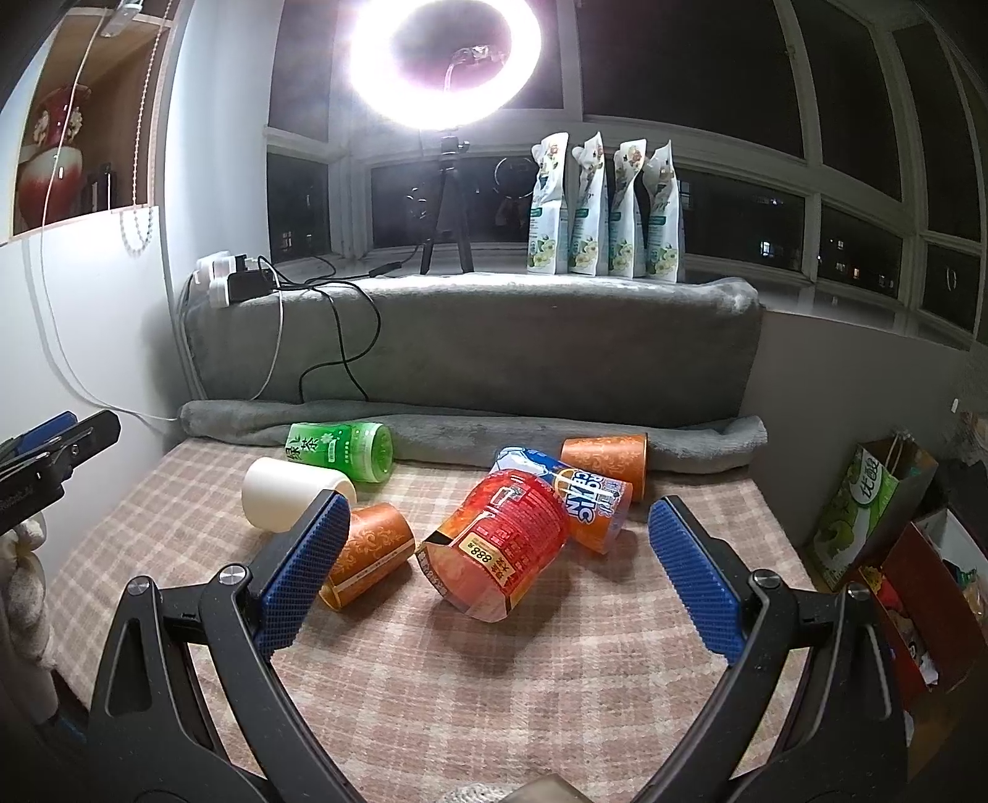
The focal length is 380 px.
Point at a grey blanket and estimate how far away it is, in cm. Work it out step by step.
Location: (427, 433)
Endpoints: (472, 466), (474, 410)
Apparent size = sqrt((474 - 472)^2 + (466 - 410)^2) = 56 px
Real size: about 6.2 cm
Depth = focal length * real size / apparent size = 380 * 6.2 / 56 = 42.1 cm
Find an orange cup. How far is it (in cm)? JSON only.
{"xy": [619, 458], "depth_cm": 33.6}
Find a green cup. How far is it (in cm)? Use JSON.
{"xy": [358, 449], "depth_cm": 36.6}
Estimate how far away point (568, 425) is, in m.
0.404
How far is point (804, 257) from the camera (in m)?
0.944
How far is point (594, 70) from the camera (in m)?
0.824
